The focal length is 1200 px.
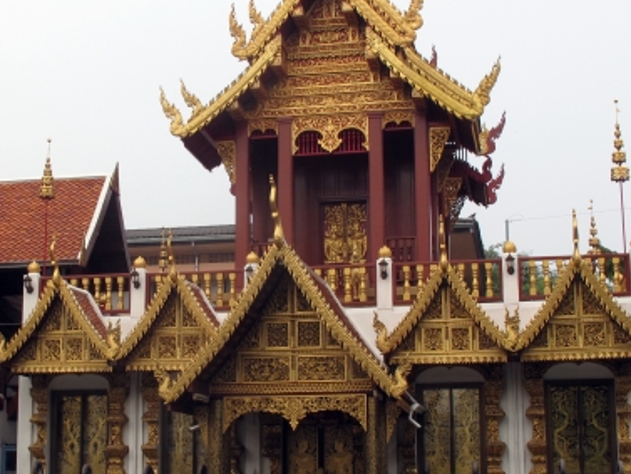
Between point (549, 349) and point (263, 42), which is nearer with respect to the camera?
point (549, 349)

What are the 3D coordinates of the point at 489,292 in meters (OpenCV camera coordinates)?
(2.48, 0.79, 17.06)

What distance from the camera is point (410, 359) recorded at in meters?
16.3

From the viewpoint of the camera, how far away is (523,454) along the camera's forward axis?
16642 millimetres

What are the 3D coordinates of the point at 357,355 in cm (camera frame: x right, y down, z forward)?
(52, 148, 1486)

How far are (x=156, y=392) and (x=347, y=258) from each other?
4.19 metres

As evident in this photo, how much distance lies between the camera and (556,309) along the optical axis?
642 inches

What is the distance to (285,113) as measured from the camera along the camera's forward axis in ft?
64.7

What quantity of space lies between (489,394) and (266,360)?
11.1 ft

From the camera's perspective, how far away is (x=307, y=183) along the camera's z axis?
20.4 metres

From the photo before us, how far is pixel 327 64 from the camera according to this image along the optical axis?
19.8 metres

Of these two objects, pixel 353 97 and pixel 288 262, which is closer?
pixel 288 262

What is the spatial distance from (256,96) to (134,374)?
16.7ft

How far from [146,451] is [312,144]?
5.75 metres

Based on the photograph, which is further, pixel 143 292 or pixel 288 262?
pixel 143 292

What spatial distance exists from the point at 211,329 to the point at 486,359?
3.79 meters

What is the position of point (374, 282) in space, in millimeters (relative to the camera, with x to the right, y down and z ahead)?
(891, 688, 18192)

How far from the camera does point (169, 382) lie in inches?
593

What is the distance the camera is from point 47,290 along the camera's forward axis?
1749 cm

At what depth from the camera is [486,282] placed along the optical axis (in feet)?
56.4

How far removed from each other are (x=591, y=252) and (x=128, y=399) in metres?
7.11
